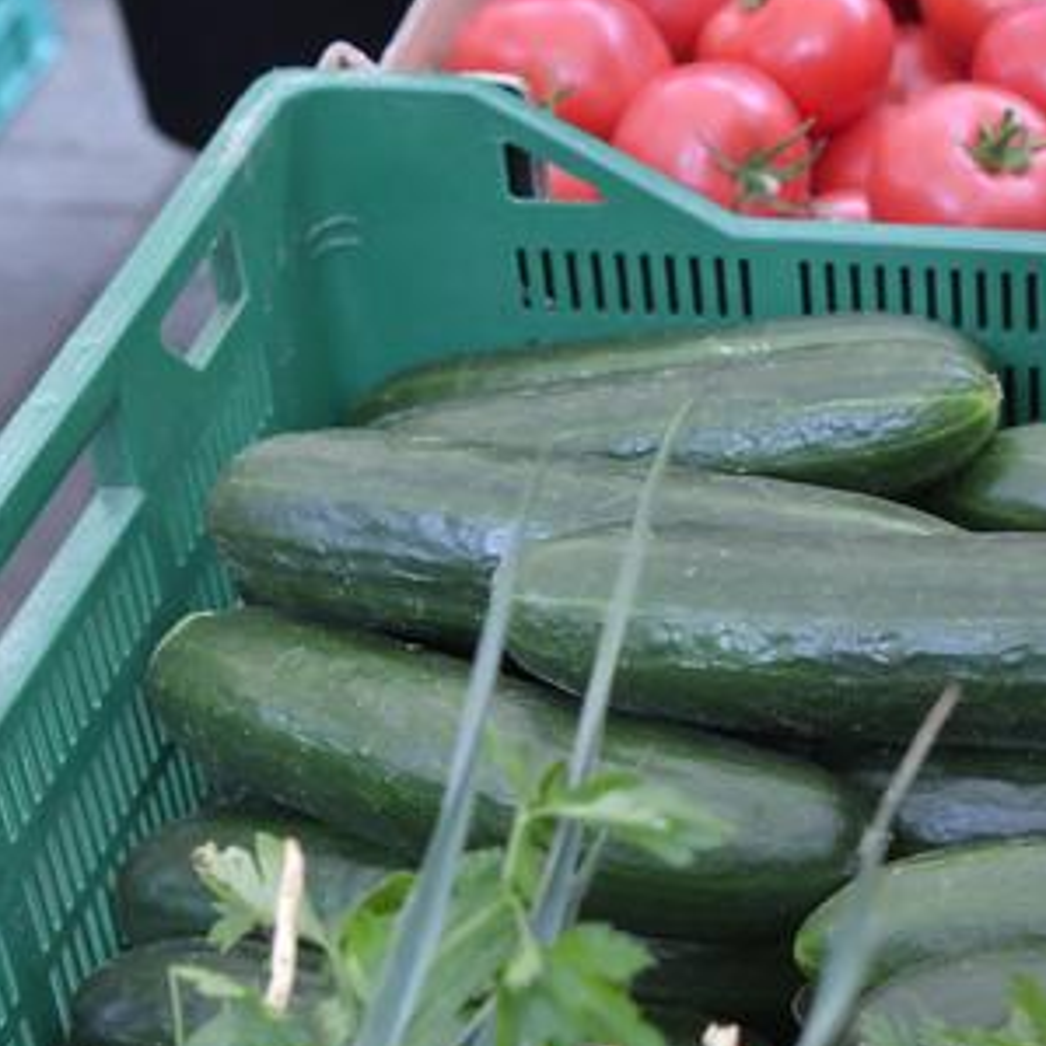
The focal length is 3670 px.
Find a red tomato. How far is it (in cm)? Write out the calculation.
Pixel: (564, 50)
Opposite edges: (460, 29), (669, 64)
Apparent size = √((669 - 460)² + (64 - 29)²) = 212 px
Real size ≈ 6.8 cm
Depth = focal length · real size / apparent size = 3670 · 6.8 / 212 = 117.7 cm
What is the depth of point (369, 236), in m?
1.000
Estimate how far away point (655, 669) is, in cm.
81.2
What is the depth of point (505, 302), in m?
1.001
